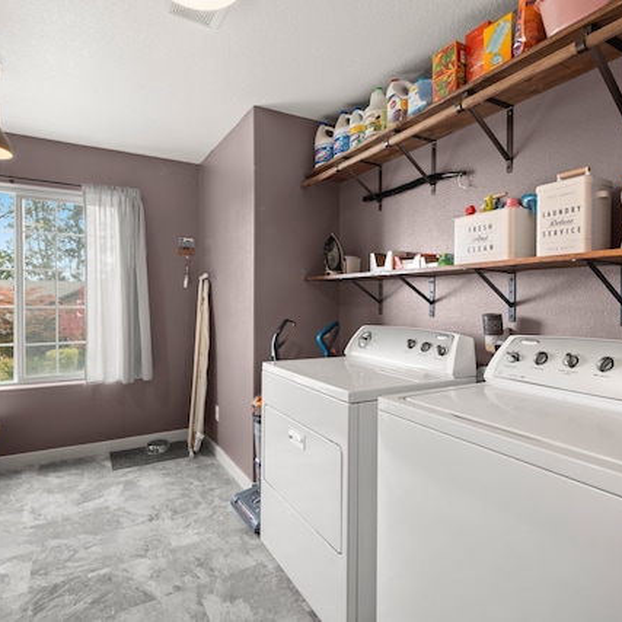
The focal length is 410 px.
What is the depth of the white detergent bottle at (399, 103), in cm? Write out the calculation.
Edge pixels: (399, 78), (393, 126)
Physical size ≈ 22.8 cm
Apparent size = √((399 - 393)² + (126 - 78)²) = 48 px
Distance from the camera = focal length · physical size / apparent size = 410 · 22.8 / 48 = 194.8 cm
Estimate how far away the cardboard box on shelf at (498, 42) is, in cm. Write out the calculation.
Edge pixels: (512, 11), (486, 71)
Physical size ≈ 23.9 cm
Apparent size = √((512 - 486)² + (71 - 11)²) = 65 px
Distance from the camera = focal length · physical size / apparent size = 410 · 23.9 / 65 = 150.8 cm
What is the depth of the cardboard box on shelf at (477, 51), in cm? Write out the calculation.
Edge pixels: (479, 24), (470, 82)
Physical size ≈ 22.7 cm
Apparent size = √((479 - 470)² + (82 - 24)²) = 59 px
Distance from the camera = focal length · physical size / apparent size = 410 · 22.7 / 59 = 157.7 cm
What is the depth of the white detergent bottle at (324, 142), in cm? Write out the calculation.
Edge pixels: (323, 123), (321, 165)
Physical size ≈ 26.2 cm
Apparent size = √((323 - 321)² + (165 - 123)²) = 42 px
Distance from the camera = focal length · physical size / apparent size = 410 · 26.2 / 42 = 255.8 cm
